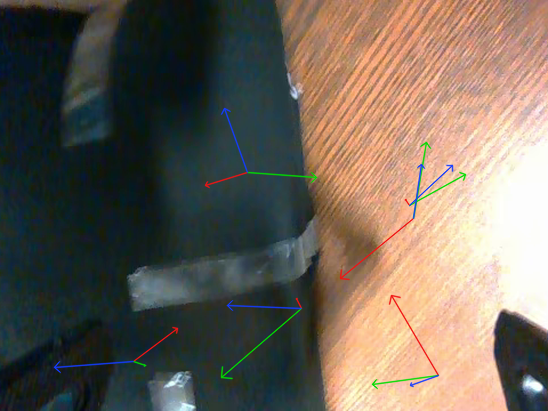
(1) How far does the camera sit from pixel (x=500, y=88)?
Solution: Approx. 4.8 inches
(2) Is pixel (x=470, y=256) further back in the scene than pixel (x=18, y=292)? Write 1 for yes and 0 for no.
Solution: 0
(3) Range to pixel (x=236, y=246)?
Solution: Approx. 5.5 inches
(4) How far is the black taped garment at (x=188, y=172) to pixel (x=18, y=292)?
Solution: Approx. 3.7 inches
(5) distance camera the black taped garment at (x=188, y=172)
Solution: Approx. 5.4 inches
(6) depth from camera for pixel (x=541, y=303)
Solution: Approx. 5.0 inches
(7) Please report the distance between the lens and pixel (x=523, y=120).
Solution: Approx. 4.8 inches
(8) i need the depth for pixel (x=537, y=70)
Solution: Approx. 4.6 inches
